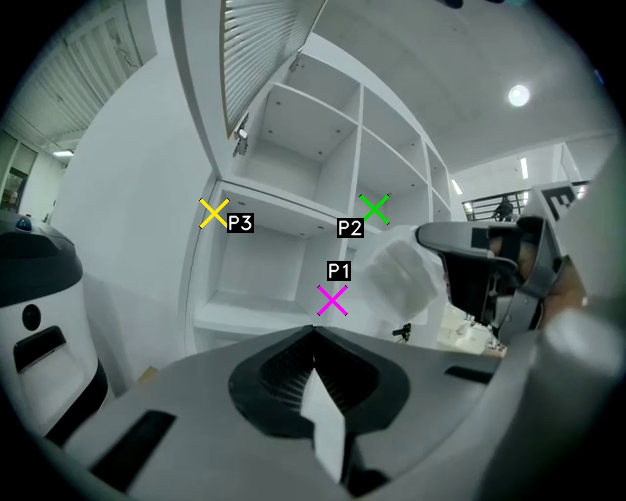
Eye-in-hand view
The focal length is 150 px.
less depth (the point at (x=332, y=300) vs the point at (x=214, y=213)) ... The point at (x=214, y=213)
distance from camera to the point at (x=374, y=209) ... 0.679 metres
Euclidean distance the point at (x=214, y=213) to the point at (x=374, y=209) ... 0.670 metres
